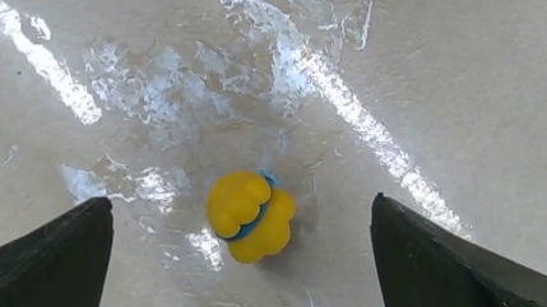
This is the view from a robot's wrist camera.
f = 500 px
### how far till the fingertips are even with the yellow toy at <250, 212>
Estimated 0.7 centimeters.

